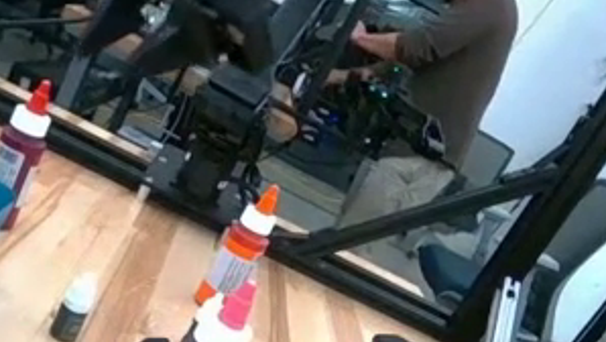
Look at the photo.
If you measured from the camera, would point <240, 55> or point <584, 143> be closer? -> point <240, 55>
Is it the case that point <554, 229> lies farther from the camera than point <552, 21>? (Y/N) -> N
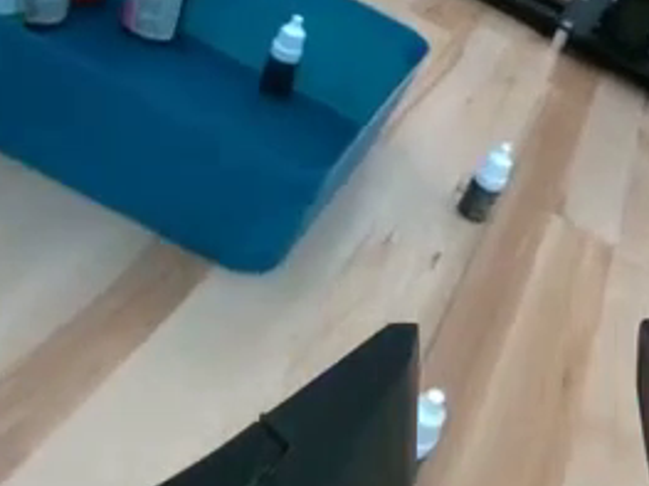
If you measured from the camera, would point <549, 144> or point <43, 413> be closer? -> point <43, 413>
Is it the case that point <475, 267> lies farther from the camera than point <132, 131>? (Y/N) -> Y
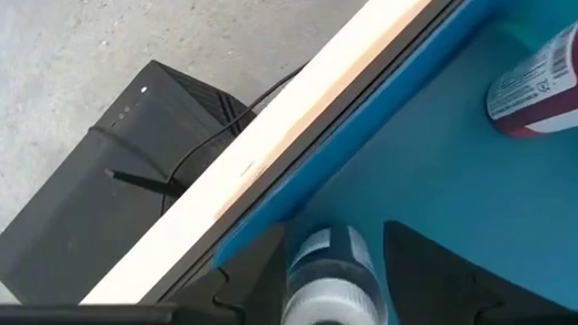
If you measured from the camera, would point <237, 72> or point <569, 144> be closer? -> point <569, 144>
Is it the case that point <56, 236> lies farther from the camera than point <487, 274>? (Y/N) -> Y
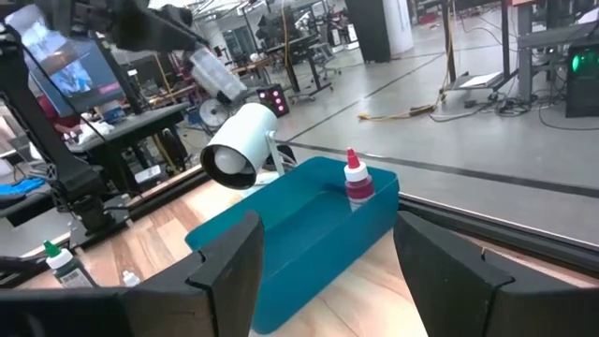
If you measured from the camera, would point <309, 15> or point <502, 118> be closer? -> point <502, 118>
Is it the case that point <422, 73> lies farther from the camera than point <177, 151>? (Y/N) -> Y
